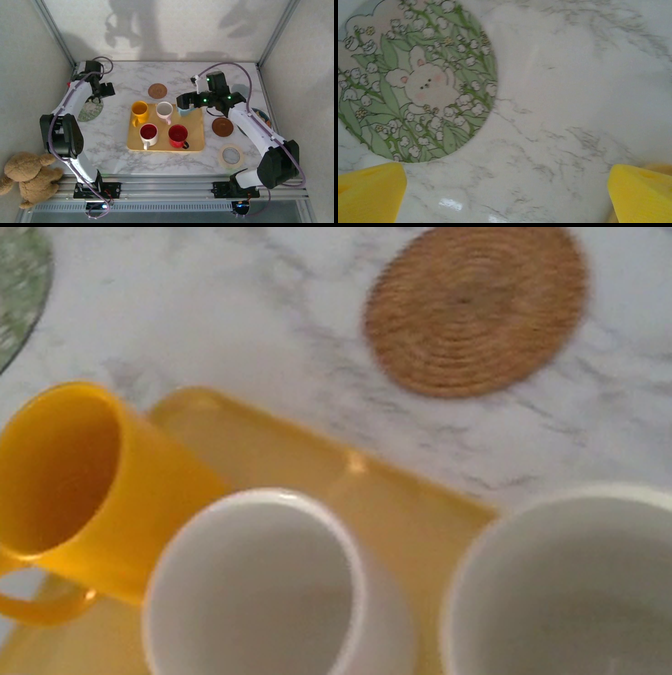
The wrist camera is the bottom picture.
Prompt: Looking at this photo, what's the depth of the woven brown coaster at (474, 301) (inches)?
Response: 13.7 inches

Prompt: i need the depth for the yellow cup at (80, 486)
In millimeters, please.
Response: 348 millimeters

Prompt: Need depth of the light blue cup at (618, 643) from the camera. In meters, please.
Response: 0.265 meters

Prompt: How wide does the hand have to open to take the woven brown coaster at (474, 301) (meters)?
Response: 0.107 meters

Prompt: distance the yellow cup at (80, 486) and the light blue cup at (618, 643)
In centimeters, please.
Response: 24.5 centimeters

